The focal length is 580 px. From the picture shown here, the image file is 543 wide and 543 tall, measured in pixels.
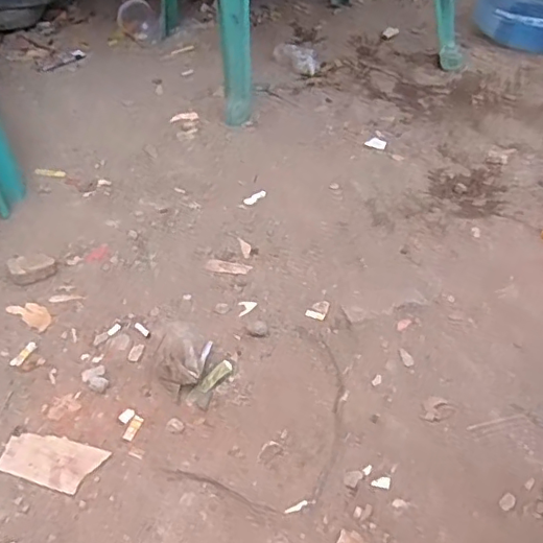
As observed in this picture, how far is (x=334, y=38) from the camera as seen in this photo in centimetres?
129.7

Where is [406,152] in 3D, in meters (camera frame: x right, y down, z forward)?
(0.235, -0.206, 1.000)

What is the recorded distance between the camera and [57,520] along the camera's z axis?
1.884 feet

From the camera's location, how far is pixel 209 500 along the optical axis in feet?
1.908

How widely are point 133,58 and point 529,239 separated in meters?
0.954

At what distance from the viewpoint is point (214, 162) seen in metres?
0.984

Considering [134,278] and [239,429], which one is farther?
[134,278]

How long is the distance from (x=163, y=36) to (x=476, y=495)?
3.915ft

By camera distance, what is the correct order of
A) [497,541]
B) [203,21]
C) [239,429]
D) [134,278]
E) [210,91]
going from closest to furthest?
[497,541] < [239,429] < [134,278] < [210,91] < [203,21]

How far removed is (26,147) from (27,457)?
621 millimetres

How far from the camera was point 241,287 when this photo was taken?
78.3cm

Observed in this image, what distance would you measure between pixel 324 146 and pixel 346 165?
6.8 centimetres

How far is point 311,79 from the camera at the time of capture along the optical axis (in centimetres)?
118.7

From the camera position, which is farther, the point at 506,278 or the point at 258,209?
the point at 258,209

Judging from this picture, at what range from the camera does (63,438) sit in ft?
2.086

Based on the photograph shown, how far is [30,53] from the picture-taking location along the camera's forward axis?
1342mm

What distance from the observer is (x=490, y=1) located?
1.198 meters

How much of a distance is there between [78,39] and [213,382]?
3.496 feet

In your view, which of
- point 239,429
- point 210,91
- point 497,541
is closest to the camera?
point 497,541

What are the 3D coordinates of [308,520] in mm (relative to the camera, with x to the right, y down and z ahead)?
(36, 235, 561)

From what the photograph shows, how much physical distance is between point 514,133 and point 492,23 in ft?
1.170

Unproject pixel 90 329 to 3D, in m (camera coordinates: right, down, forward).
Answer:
(-0.227, 0.072, 0.746)

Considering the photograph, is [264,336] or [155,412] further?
[264,336]
